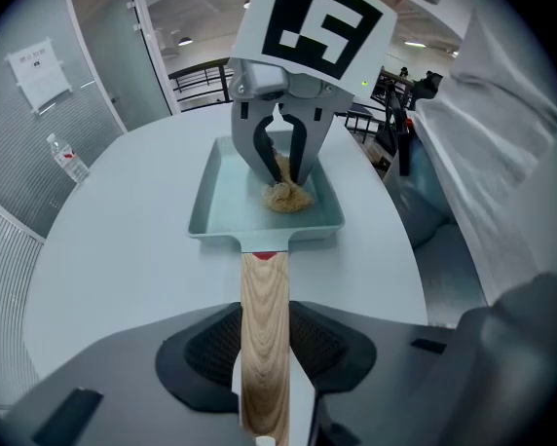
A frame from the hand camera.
Find the depth of the pale green rectangular pan at pixel [212, 204]. Use centimeters.
=> Depth: 17.9 cm.
From the camera, how far is the point at [360, 130]? Use centimeters.
=> It's 142.0 cm away.
Which object lies further away from the lens, the point at [285, 206] or the point at [357, 108]?
=> Looks like the point at [357, 108].
depth from camera for the point at [266, 284]
Use centimeters.
=> That's 10.3 cm.
Say the depth of the point at [162, 309]. Use centimeters.
=> The point at [162, 309] sits about 10.5 cm away.
Range to the point at [325, 274]? Use centimeters.
=> Its depth is about 14.0 cm.
